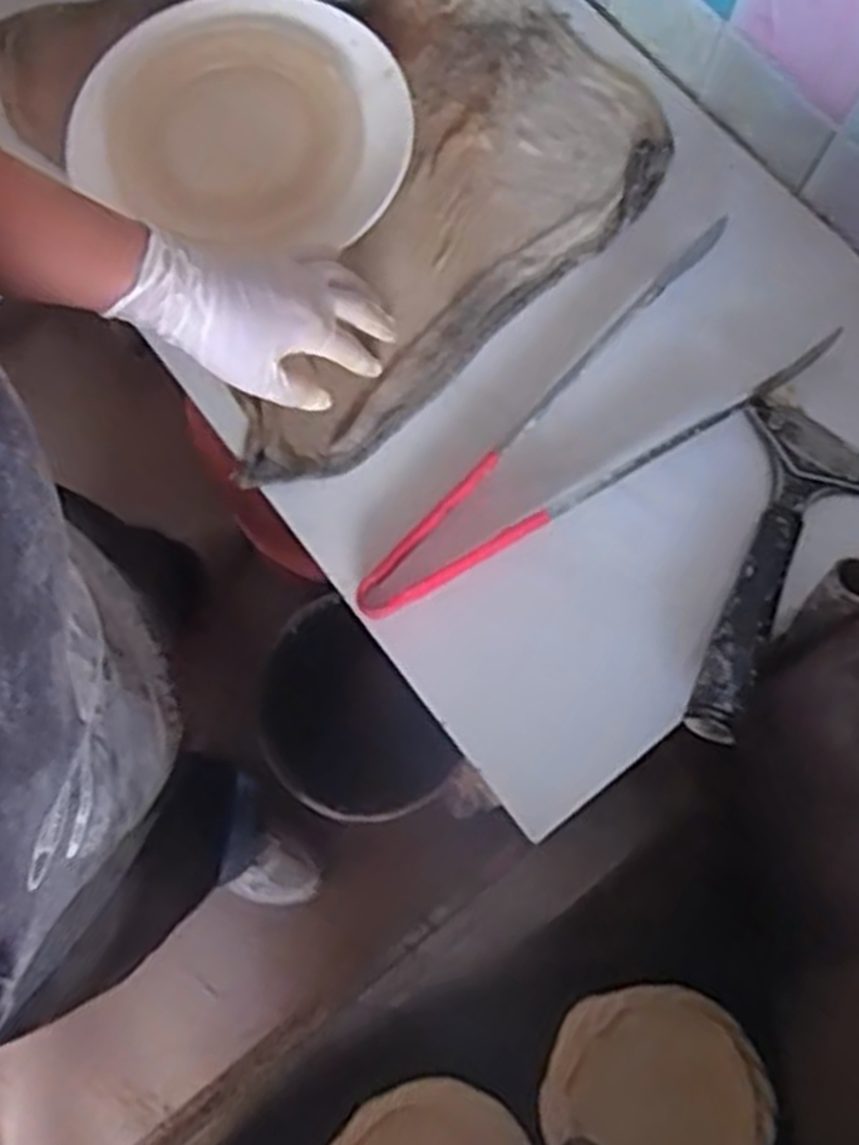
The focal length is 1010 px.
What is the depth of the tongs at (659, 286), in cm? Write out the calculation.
Endpoints: (360, 615), (841, 331)
Real size ≈ 33.4 cm
Apparent size = sqrt((841 - 360)^2 + (615 - 331)^2) = 559 px
Distance from the camera = focal length * real size / apparent size = 1010 * 33.4 / 559 = 60.3 cm
